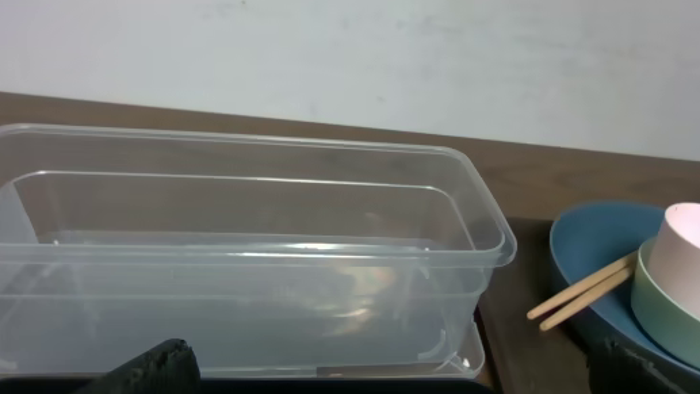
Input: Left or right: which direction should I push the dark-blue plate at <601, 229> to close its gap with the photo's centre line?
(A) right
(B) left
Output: (B)
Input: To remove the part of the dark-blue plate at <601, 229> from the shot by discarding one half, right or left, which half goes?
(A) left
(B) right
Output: (B)
